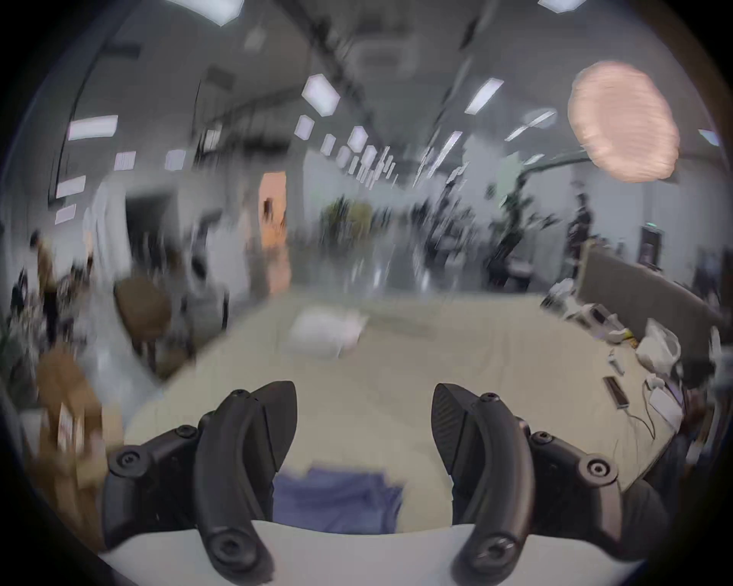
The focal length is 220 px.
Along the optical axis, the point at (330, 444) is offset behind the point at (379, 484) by 96 millimeters.
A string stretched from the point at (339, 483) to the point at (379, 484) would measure 76 millimeters.
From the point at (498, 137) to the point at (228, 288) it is 7487 millimeters.
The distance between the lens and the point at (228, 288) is 2207 millimeters.
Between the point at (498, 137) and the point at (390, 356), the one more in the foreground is the point at (390, 356).
